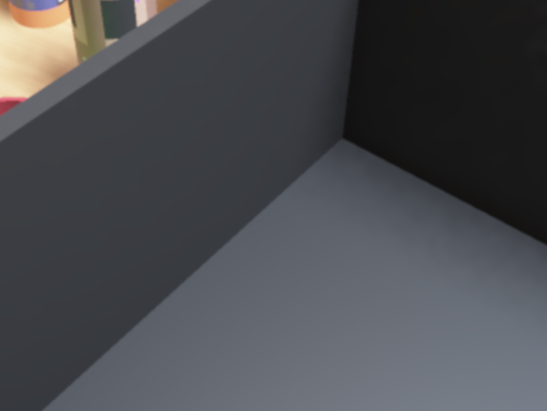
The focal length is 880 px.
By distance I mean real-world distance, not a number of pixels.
What's the length of the vector from the point at [338, 400] to the point at [131, 364]?
Answer: ~10.8 centimeters
How far from the point at [539, 174] is the point at [114, 61]?
Answer: ~25.5 centimeters
What's the distance between the point at [546, 22] and the point at [155, 316]?
Answer: ~25.0 centimeters
